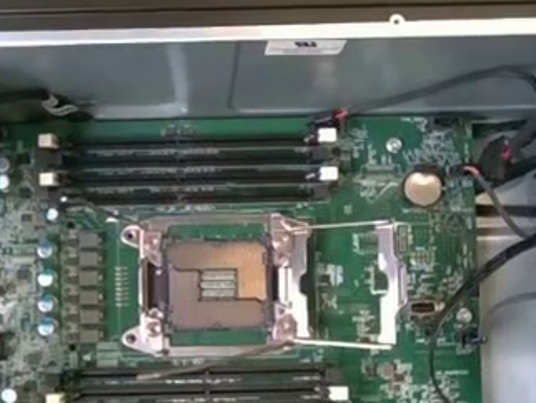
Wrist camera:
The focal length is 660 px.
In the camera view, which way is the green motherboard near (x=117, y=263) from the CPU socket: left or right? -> Left.
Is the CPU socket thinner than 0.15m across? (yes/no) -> Yes.
